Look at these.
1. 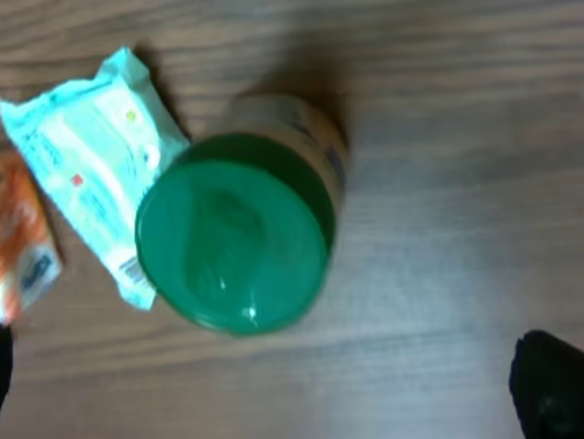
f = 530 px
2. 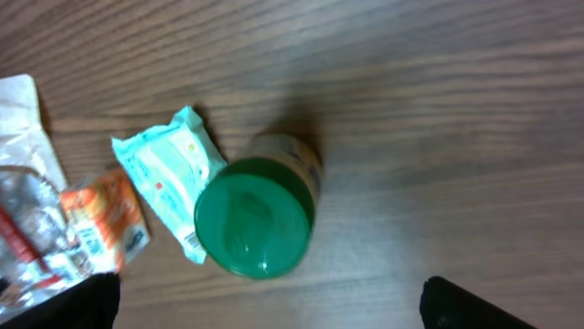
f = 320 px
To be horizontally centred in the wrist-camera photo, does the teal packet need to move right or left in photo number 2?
right
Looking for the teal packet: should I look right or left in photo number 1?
left
